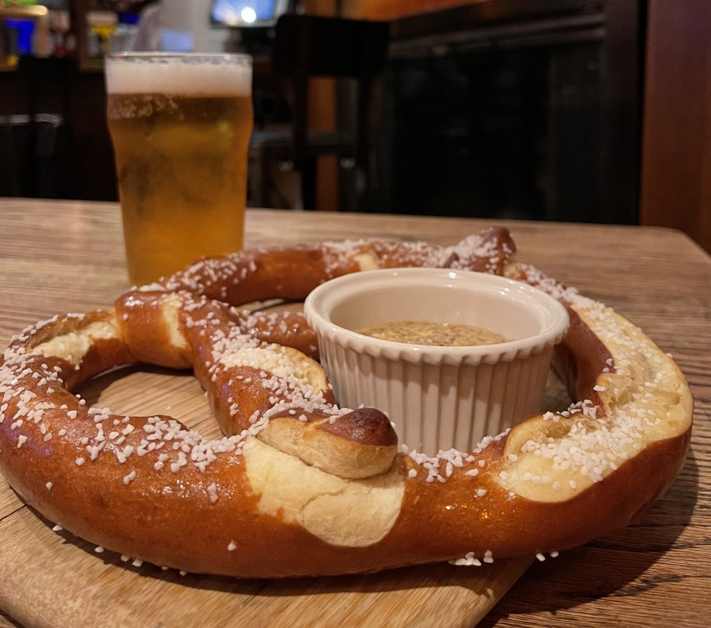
**From the camera, how far is the pint glass of beer at pixel (178, 155)? Tell me briefly.**
55.2 centimetres, roughly.

**Could you estimate how far the beer foam head at pixel (180, 74) is from the camera? Tell me briefly.**
53.0 centimetres.

**Tell me the distance between the camera and the point at (546, 485). Tell me briefly.**
Looks like 35.6 centimetres.

**Where along the depth axis is the point at (343, 525), counting from the camera? Tell me briefly.**
Roughly 34.9 centimetres.

**I'd like the distance from the camera to the point at (111, 510). Tell me briefly.**
Maybe 35.6 centimetres.

